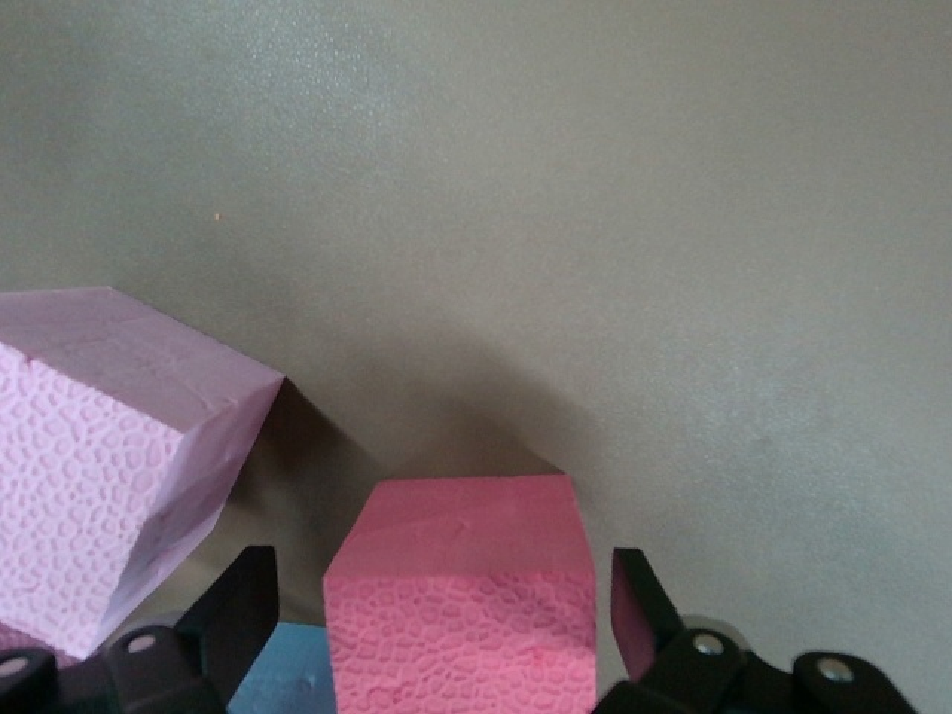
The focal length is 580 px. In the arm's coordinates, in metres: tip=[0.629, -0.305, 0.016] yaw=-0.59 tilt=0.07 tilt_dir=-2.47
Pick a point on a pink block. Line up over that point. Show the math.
Pink block: pixel (461, 579)
Going straight down, the gripper lands at: (444, 581)
Error right in the image ≈ 0.007 m
Error up in the image ≈ 0.022 m
Image right, in the arm's axes = (cos(yaw), sin(yaw)) = (cos(-0.59), sin(-0.59)) = (0.831, -0.556)
Image up, in the arm's axes = (-sin(yaw), cos(yaw)) = (0.556, 0.831)
Move = error right × image right + error up × image up = 0.007 × (0.831, -0.556) + 0.022 × (0.556, 0.831) = (0.018, 0.014) m
Target = tip + move = (0.629, -0.305) + (0.018, 0.014) = (0.647, -0.291) m
Distance to move = √(0.018² + 0.014²) = 0.023 m
Lined up already (within 0.02 m)? 0.023 ≥ 0.02, so no
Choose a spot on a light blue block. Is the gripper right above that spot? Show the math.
Light blue block: pixel (289, 680)
Going straight down, the gripper lands at: (444, 581)
Error right in the image ≈ -0.047 m
Error up in the image ≈ -0.032 m
Image right, in the arm's axes = (cos(yaw), sin(yaw)) = (cos(-0.59), sin(-0.59)) = (0.831, -0.556)
Image up, in the arm's axes = (-sin(yaw), cos(yaw)) = (0.556, 0.831)
Move = error right × image right + error up × image up = -0.047 × (0.831, -0.556) + (-0.032) × (0.556, 0.831) = (-0.057, 0.000) m
Target = tip + move = (0.629, -0.305) + (-0.057, 0.000) = (0.572, -0.305) m
Distance to move = √((-0.057)² + 0.000²) = 0.057 m
Lined up (within 0.02 m)? 0.057 ≥ 0.02, so no
